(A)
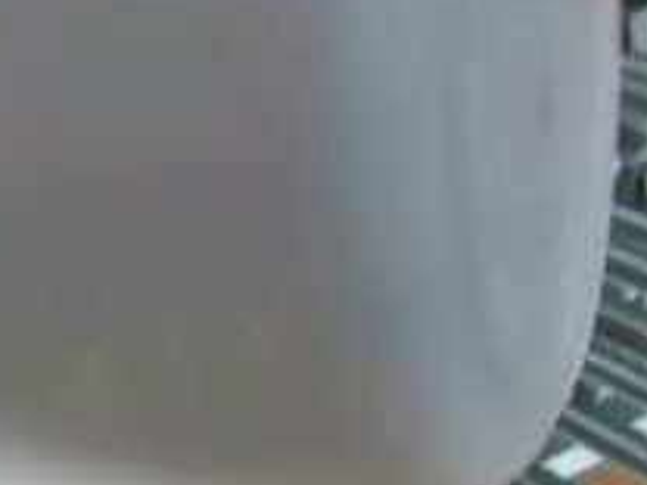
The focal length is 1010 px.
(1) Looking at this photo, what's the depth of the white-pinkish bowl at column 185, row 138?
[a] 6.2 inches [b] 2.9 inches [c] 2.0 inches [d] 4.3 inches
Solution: b
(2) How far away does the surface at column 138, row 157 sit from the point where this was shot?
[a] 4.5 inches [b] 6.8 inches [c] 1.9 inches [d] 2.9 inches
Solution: d
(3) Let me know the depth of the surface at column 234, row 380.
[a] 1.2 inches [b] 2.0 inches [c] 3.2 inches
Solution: c
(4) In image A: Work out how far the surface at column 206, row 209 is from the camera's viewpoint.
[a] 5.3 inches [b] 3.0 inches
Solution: b
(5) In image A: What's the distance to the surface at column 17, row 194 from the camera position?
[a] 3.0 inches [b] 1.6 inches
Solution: a
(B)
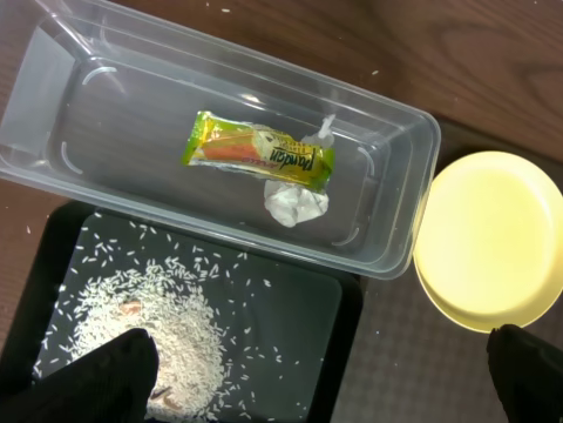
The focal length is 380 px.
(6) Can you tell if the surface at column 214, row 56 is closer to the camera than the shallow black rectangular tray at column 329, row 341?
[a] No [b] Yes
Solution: b
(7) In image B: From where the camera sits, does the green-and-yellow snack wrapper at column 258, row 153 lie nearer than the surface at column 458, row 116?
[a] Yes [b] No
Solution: a
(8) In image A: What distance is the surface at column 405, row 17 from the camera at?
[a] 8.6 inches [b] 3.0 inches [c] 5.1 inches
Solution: b
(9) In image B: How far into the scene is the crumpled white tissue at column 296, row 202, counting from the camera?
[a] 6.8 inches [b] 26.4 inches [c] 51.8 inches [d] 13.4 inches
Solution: d
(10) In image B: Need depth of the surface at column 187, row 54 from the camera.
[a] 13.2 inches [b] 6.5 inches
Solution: a
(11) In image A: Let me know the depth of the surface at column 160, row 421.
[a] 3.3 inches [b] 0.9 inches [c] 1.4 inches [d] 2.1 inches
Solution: a
